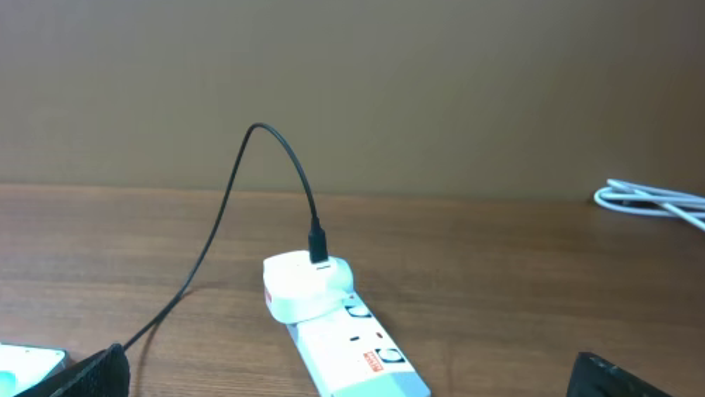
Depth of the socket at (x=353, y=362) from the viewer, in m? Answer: 0.316m
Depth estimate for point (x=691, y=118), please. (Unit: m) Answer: 0.601m
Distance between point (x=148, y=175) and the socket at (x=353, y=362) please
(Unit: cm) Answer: 47.6cm
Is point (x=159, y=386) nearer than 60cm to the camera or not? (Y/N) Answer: Y
